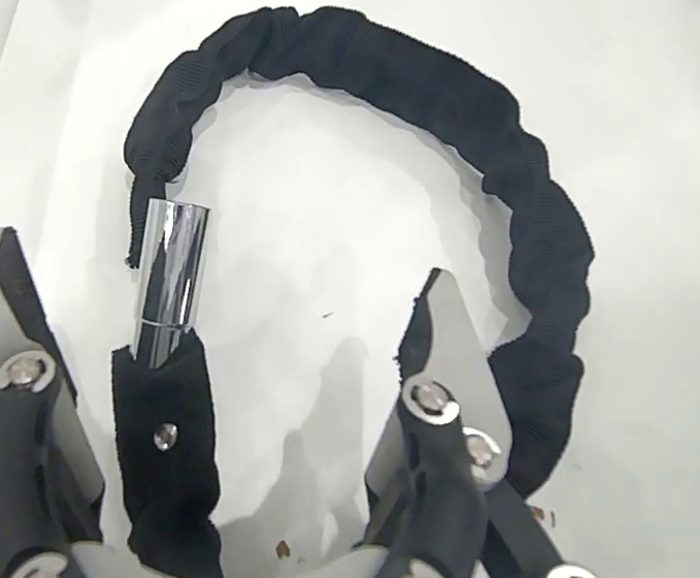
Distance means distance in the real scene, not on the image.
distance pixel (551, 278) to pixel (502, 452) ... 11.0 centimetres
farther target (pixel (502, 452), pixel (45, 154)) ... pixel (45, 154)
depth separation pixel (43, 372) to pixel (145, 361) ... 5.0 centimetres
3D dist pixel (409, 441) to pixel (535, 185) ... 13.9 centimetres
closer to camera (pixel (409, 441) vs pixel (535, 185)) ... pixel (409, 441)
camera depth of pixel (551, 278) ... 19.0 centimetres
